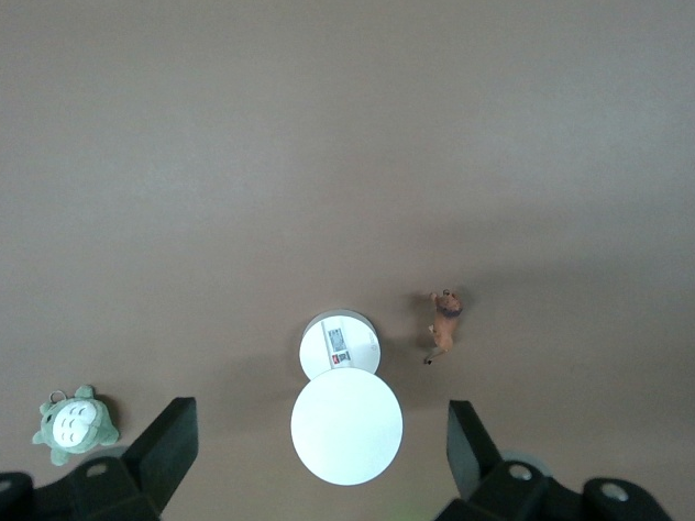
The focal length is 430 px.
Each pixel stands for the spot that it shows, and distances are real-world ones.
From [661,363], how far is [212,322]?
71.0 cm

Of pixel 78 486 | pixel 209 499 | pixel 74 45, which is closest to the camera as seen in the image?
pixel 78 486

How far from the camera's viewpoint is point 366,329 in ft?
2.02

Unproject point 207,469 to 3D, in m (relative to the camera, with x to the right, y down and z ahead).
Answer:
(-0.224, 0.336, 0.676)

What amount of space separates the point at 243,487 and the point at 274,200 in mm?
463

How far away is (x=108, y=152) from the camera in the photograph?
1.961 feet

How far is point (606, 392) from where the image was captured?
0.68m

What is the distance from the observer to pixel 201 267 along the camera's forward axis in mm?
627

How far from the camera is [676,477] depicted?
0.70 m

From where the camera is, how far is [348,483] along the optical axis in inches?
16.85

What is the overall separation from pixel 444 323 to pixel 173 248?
1.329ft

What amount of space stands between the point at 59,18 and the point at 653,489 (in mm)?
1153

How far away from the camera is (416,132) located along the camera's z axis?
60.8 centimetres

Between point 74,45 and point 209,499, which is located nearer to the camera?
point 74,45

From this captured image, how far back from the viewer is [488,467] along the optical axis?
0.11 m

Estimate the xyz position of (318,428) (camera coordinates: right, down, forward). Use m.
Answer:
(-0.031, 0.176, 0.444)

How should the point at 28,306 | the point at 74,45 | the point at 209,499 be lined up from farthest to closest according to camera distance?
1. the point at 209,499
2. the point at 28,306
3. the point at 74,45

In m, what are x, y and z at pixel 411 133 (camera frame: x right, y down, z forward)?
(0.092, -0.181, 0.608)

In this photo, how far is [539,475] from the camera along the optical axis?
0.340 feet

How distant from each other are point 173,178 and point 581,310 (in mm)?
643

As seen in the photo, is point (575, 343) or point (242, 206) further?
point (575, 343)

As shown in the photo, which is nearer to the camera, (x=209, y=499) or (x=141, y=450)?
(x=141, y=450)

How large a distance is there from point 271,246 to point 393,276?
18.6 centimetres
